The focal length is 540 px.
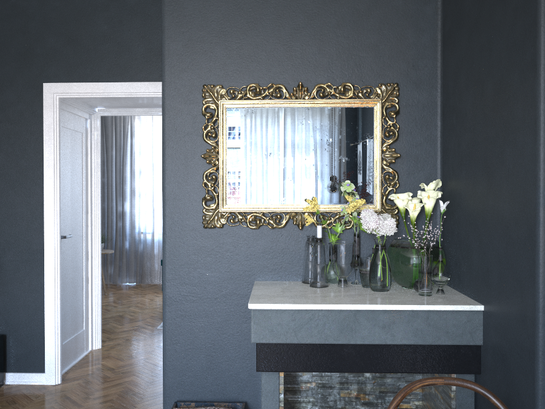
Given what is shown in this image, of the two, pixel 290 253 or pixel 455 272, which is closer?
pixel 455 272

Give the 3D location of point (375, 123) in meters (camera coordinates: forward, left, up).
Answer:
(2.90, -0.54, 0.43)

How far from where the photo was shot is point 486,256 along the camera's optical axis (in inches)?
90.0

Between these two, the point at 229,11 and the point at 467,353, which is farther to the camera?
the point at 229,11

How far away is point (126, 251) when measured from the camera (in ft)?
28.6

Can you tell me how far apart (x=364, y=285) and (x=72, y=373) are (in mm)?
2799

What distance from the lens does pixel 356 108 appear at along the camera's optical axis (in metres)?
2.90

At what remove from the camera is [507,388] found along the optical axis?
209 cm

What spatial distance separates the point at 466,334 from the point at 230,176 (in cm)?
139

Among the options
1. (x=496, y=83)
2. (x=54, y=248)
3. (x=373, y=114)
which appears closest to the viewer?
(x=496, y=83)

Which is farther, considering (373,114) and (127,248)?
(127,248)

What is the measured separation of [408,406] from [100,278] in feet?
10.5

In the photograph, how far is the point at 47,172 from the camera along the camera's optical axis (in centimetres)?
406

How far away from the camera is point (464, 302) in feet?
7.81

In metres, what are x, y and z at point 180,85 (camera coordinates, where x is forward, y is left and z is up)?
(2.93, 0.50, 0.65)

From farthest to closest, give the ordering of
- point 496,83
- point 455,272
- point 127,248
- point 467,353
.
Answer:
point 127,248 > point 455,272 > point 467,353 > point 496,83

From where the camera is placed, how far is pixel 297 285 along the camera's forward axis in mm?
2828

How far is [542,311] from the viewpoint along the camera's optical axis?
6.02ft

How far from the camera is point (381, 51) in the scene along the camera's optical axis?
9.57 feet

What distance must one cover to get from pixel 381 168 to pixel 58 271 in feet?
8.56

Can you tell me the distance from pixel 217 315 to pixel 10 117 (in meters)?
2.40

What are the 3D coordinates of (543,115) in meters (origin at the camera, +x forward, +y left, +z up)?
(1.82, -0.90, 0.29)

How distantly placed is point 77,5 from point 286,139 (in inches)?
88.6
